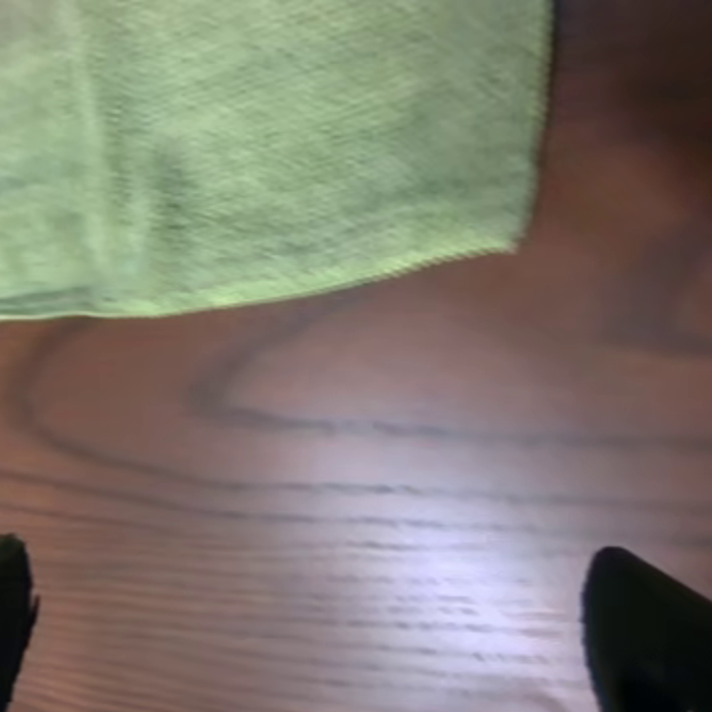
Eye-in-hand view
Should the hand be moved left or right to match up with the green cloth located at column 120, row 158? Left
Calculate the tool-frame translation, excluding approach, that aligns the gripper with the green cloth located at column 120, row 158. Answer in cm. Left 6.3 centimetres, then up 4.1 centimetres
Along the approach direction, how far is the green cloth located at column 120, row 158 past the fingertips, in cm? Around 15.5 centimetres
